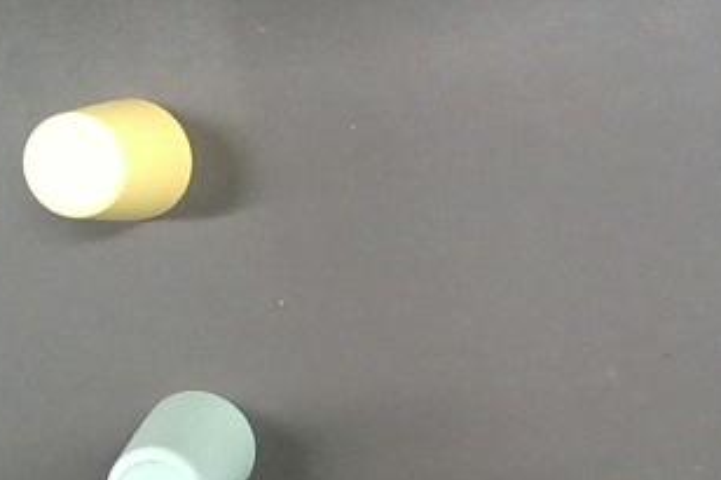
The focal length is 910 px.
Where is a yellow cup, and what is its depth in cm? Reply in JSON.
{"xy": [111, 160], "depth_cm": 48.1}
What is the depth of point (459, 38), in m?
0.56
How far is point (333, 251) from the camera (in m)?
0.58
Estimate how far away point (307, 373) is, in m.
0.59
